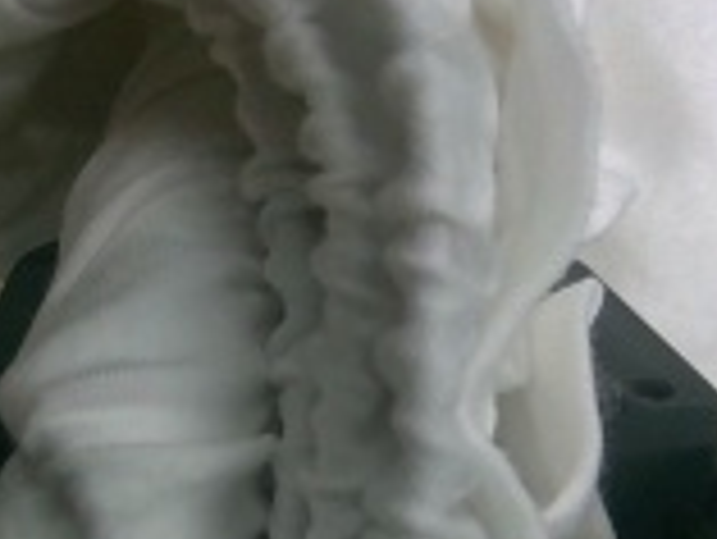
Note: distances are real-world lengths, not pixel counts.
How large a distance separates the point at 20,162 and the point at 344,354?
56 millimetres

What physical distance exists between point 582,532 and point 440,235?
2.5 cm

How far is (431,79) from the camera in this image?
6.8cm

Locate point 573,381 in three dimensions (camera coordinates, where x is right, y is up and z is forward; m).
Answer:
(0.015, -0.008, 0.076)

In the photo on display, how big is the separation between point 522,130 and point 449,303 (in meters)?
0.014

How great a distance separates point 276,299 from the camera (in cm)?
7.9

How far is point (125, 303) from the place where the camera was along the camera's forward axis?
0.079m

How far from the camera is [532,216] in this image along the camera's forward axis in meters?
0.072

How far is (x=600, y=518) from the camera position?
77mm

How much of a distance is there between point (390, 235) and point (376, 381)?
1.0cm

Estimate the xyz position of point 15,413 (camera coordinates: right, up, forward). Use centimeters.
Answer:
(-2.7, -1.2, 7.6)

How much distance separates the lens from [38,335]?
80 millimetres

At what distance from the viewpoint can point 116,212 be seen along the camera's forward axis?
8.3 centimetres

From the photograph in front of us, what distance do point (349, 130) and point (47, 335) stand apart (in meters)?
0.030

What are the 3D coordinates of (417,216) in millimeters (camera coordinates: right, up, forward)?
(4, 4, 69)

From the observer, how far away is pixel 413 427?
6.8 centimetres

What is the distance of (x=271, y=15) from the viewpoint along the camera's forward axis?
0.237ft
